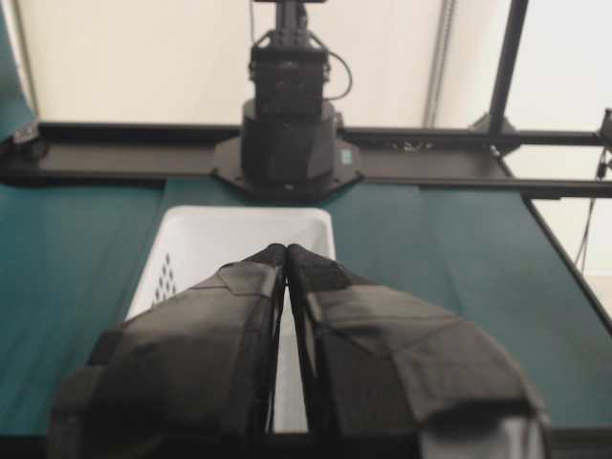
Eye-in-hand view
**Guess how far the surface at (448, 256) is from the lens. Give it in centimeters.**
68.2

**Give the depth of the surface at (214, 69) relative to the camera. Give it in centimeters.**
137.7

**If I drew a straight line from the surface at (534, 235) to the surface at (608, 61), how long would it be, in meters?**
0.777

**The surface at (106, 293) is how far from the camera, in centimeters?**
61.0

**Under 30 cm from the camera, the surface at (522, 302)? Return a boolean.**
False

